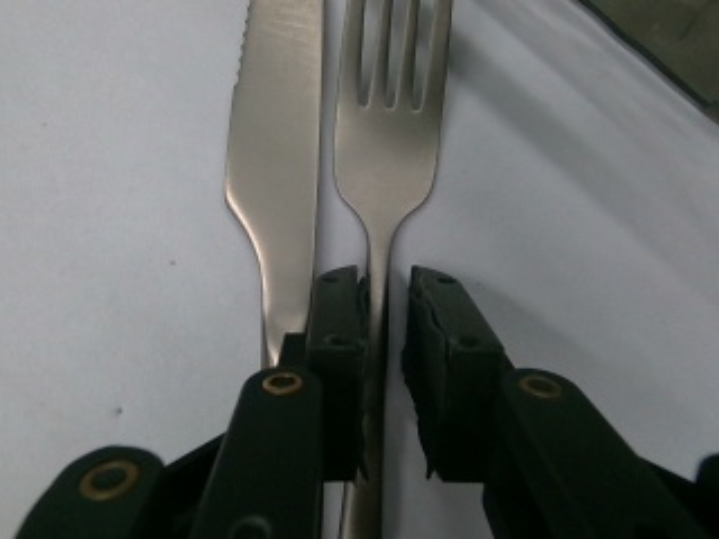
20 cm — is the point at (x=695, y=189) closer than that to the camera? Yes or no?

yes

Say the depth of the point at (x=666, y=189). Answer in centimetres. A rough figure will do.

The camera is 11 cm from the point at (x=666, y=189).

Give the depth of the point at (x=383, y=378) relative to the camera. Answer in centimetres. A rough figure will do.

It's roughly 9 cm from the lens.

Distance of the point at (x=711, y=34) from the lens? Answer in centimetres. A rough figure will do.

I'd estimate 10 cm.

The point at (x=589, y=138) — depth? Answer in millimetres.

I'd estimate 111 mm.

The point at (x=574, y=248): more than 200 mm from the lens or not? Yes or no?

no

